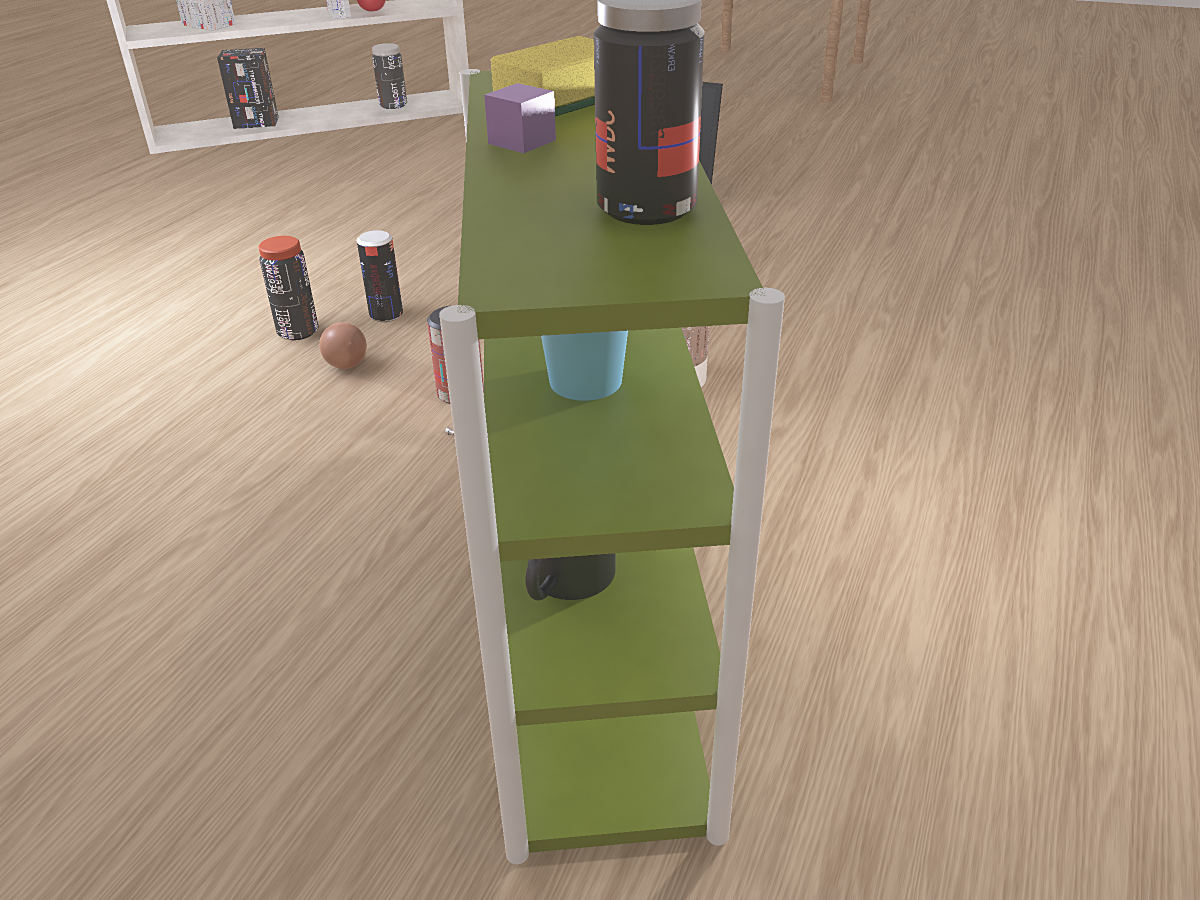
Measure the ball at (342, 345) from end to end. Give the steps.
Actual span ≈ 6.5 cm
Endpoints: (319, 345), (366, 345)
Span in the image = 366 − 319 = 47 px
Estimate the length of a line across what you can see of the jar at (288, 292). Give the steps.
Actual span ≈ 15.6 cm
Endpoints: (277, 236), (298, 339)
Span in the image = √((298 − 277)² + (339 − 236)²) = 105 px
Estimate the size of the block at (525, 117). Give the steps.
Actual span ≈ 5.0 cm
Endpoints: (486, 120), (554, 115)
Span in the image = √((554 − 486)² + (120 − 115)²) = 68 px
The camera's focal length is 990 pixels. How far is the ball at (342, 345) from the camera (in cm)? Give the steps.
Depth = focal length × actual span / span in the image = 990 × 6.5 / 47 = 136.9 cm
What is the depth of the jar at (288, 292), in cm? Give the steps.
Depth = focal length × actual span / span in the image = 990 × 15.6 / 105 = 147.1 cm
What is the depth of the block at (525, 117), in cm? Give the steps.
Depth = focal length × actual span / span in the image = 990 × 5.0 / 68 = 72.8 cm
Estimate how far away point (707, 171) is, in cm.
186.5
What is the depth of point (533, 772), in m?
0.854
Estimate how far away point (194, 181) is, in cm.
206.7
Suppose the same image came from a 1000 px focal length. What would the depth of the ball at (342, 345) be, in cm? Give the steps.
Depth = focal length × actual span / span in the image = 1000 × 6.5 / 47 = 138.3 cm
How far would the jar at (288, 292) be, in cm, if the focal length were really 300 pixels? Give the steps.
Depth = focal length × actual span / span in the image = 300 × 15.6 / 105 = 44.6 cm
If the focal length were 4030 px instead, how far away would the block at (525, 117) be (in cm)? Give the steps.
Depth = focal length × actual span / span in the image = 4030 × 5.0 / 68 = 296.3 cm
